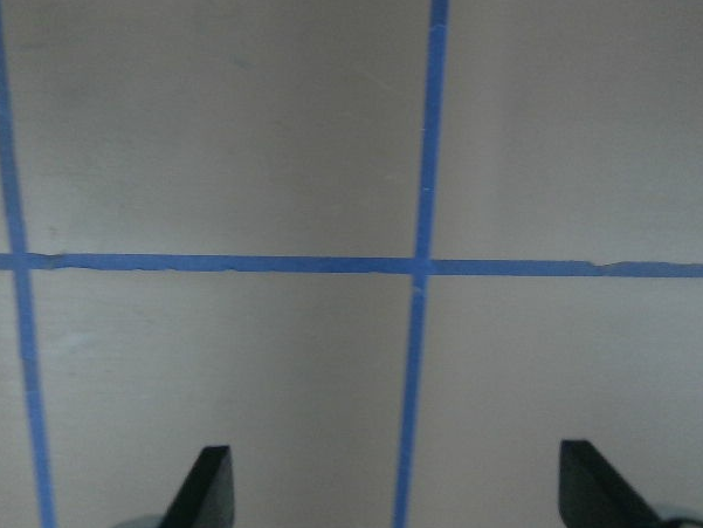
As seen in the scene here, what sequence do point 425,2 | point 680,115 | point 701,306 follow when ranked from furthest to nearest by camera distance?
1. point 701,306
2. point 680,115
3. point 425,2

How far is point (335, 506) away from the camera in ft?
1.230

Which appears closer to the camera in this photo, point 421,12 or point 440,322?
point 421,12

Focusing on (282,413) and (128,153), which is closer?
(128,153)

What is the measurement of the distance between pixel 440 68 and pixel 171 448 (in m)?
0.290

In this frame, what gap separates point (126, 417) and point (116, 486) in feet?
0.173

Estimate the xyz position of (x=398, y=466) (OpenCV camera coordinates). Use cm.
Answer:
(3.2, 13.7, 36.9)

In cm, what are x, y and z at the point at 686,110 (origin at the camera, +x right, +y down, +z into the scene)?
(19.7, -9.0, 31.8)

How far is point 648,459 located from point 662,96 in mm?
243

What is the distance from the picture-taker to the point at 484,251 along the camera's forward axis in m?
0.333

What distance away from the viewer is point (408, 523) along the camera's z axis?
15.02 inches

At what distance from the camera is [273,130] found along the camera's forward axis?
309 mm

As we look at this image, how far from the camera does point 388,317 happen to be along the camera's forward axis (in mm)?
341

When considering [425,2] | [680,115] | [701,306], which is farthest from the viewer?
[701,306]

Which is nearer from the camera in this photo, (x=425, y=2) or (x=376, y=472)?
(x=425, y=2)

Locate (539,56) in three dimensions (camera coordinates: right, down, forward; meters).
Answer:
(0.106, -0.117, 0.306)

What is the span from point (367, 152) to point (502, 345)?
0.150 m

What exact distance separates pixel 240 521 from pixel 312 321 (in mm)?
154

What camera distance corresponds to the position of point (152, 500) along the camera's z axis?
36.7 centimetres

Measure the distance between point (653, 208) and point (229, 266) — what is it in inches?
10.25

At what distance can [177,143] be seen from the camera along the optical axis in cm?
30.8

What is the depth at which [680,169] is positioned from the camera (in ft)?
1.071

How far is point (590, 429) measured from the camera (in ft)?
1.212
